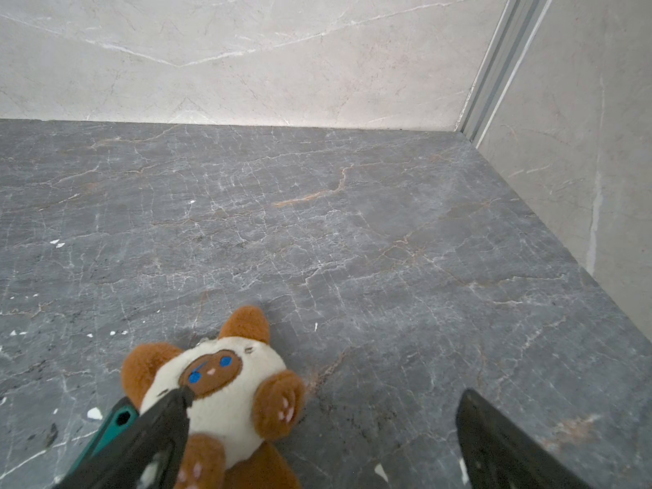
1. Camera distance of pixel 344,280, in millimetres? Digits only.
229
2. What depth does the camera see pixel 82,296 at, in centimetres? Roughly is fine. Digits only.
20
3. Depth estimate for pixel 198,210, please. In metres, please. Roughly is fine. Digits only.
0.27
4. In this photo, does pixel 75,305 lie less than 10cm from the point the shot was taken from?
no
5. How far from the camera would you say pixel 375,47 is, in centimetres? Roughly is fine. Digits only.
38
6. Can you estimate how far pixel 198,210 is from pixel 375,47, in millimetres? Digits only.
312
